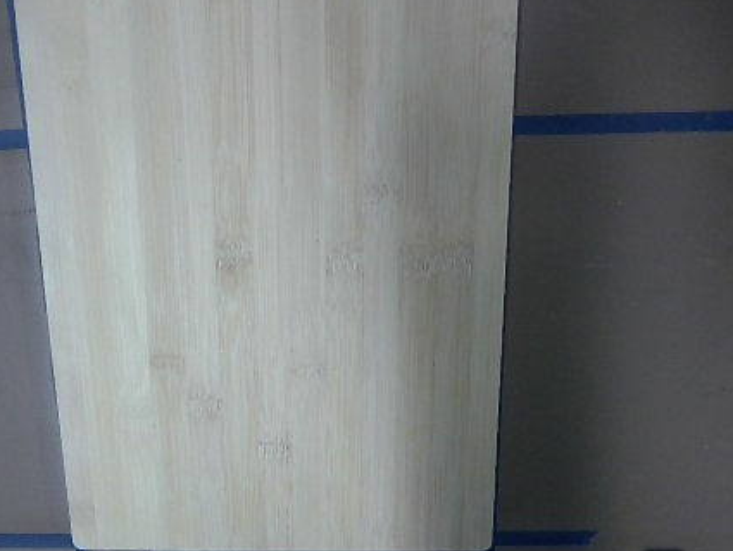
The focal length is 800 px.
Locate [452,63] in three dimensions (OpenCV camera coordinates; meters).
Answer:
(0.041, -0.102, 0.385)

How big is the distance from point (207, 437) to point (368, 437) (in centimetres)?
8.8

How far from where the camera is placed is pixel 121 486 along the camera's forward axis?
17.37 inches

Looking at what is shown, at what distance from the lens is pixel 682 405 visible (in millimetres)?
447

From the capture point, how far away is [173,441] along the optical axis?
0.435 meters

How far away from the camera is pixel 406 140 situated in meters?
0.394

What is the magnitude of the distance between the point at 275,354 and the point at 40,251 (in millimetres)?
133

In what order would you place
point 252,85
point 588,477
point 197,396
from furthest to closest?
point 588,477 → point 197,396 → point 252,85

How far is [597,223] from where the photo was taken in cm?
41.8

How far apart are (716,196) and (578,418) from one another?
5.45 inches

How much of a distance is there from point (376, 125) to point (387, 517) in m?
0.218

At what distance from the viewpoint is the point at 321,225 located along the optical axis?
40.4cm

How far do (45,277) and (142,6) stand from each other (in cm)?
14.6

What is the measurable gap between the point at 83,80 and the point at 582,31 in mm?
242

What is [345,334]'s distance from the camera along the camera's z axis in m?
0.421

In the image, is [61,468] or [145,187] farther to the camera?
[61,468]

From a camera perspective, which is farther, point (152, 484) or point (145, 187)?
point (152, 484)

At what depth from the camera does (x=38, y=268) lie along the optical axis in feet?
1.371

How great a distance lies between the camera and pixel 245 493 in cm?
44.4

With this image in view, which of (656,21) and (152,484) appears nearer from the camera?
(656,21)

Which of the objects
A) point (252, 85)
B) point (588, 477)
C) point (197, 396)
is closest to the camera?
point (252, 85)

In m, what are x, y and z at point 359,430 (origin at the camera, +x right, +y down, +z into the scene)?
(-0.004, 0.085, 0.436)

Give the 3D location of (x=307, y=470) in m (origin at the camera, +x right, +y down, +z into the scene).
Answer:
(-0.033, 0.108, 0.442)
